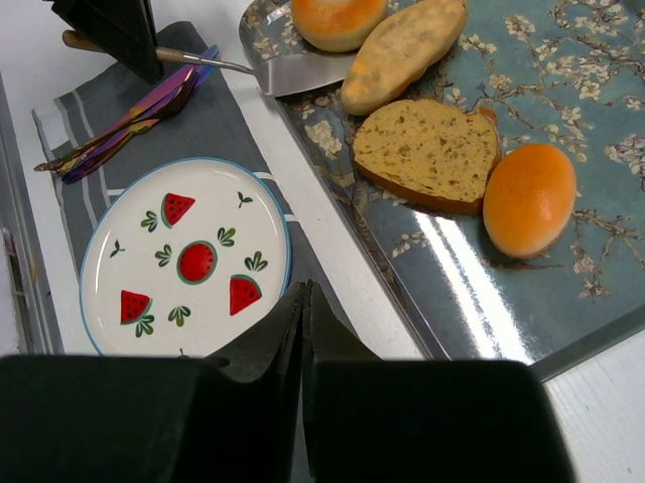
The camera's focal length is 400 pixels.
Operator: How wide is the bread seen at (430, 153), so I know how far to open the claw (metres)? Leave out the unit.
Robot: 0.110
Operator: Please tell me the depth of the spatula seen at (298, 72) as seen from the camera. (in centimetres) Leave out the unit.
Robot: 39.0
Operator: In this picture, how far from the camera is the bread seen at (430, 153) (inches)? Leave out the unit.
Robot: 12.2
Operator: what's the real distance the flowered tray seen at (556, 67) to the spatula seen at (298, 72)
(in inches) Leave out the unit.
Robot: 9.1
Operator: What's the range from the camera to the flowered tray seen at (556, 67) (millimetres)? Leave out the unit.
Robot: 331
